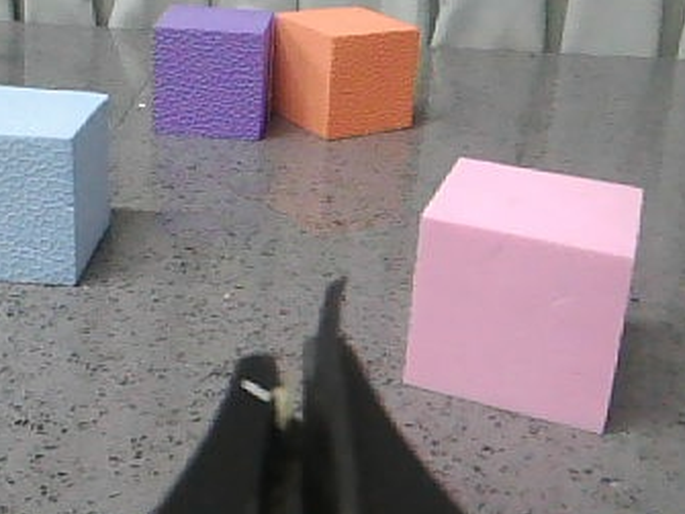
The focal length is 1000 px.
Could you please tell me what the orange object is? A foam-like cube
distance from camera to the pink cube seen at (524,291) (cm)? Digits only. 30.7
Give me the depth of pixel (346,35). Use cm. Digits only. 52.7
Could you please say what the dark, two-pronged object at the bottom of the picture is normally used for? Gripping and picking up objects
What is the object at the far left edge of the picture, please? A light blue block
